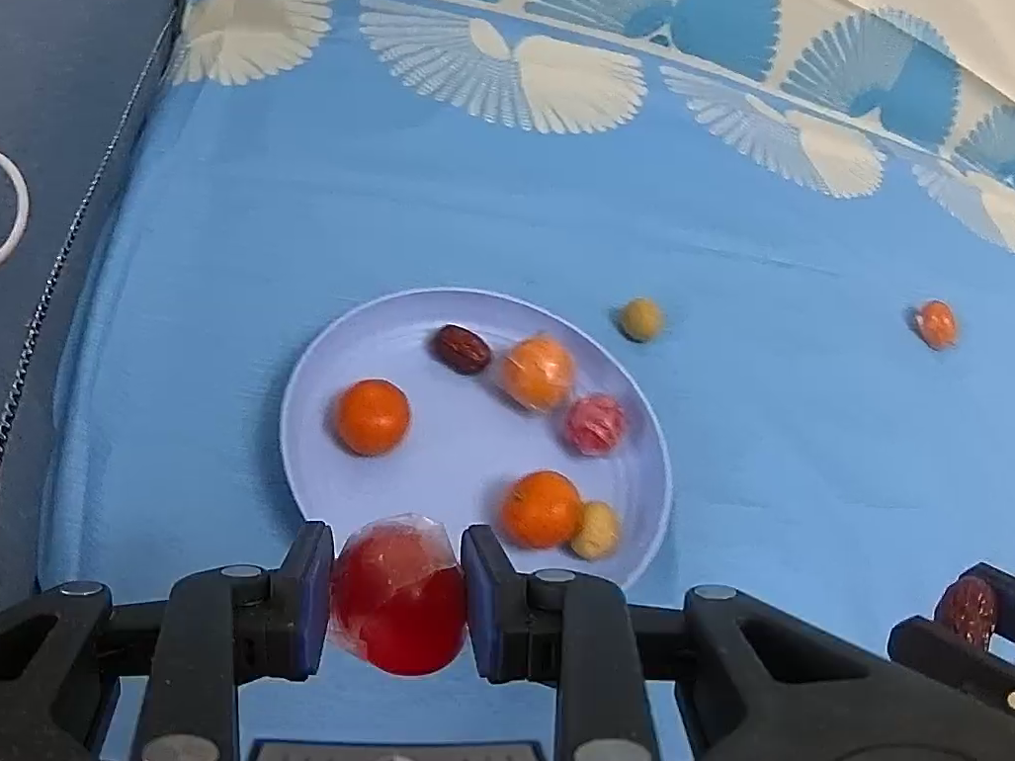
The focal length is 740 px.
What's the distance to the wrapped pink fruit at (x=598, y=425) from the camera position?
Answer:
366 mm
What's the distance to the red fruit at (x=402, y=607) from the camera position?
Answer:
132 mm
What's the distance to the yellow-green fruit at (x=640, y=320) from the camera position?
Answer:
438 mm
What's the distance to the small yellowish fruit at (x=593, y=529) from the camera position?
Answer:
330 mm
What's the distance to the blue cloth from the camera position?
Answer:
421 mm
What's the distance to the pale blue plate from the camera position?
Answer:
362 mm
